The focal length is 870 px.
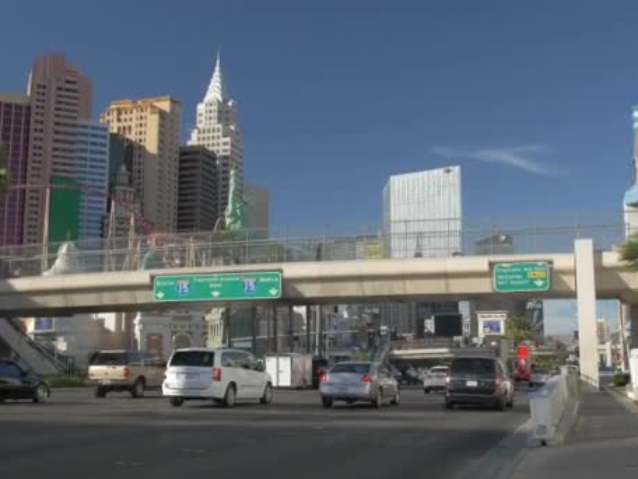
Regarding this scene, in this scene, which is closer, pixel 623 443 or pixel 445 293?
pixel 623 443

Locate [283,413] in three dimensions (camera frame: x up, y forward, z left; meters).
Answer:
(-4.48, 22.45, 0.91)

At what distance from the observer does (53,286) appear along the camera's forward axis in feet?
168

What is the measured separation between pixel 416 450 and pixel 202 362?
11.5 metres

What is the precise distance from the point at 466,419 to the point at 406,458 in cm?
895

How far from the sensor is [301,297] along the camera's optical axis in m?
47.5

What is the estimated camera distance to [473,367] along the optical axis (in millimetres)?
25250

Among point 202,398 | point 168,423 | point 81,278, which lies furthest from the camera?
point 81,278

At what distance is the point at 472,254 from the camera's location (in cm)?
4389

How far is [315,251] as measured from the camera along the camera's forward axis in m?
46.7

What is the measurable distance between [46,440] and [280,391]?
3134 cm

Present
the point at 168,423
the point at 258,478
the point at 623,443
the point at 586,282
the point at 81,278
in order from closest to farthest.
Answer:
the point at 258,478 < the point at 623,443 < the point at 168,423 < the point at 586,282 < the point at 81,278

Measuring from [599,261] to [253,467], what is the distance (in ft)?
112

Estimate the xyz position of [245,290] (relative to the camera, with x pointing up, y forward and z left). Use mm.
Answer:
(-2758, 47248, 3956)

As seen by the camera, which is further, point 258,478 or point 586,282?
point 586,282

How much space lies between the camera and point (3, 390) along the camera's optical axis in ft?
85.4

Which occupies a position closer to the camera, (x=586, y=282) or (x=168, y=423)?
(x=168, y=423)

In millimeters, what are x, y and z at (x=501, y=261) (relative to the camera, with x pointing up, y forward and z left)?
(-1079, 42959, -9074)

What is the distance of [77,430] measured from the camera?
16.6 meters

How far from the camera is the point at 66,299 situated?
52.0 m

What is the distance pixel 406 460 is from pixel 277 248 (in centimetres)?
3500

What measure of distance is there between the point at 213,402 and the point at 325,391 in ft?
12.2

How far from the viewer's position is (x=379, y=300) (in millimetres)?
46964
